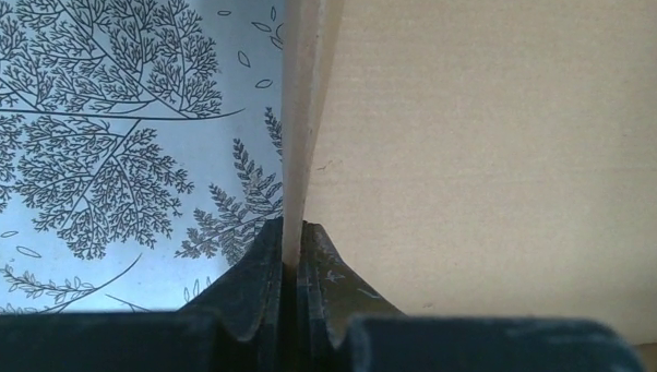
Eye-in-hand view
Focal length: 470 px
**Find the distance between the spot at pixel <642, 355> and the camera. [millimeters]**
About 239 mm from the camera.

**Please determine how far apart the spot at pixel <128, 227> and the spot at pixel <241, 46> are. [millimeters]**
They're about 84 mm apart.

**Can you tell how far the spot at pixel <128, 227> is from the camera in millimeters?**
182 mm from the camera.

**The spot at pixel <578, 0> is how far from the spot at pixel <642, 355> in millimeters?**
About 175 mm, straight-line.

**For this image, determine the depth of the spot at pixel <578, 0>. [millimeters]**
About 180 mm.

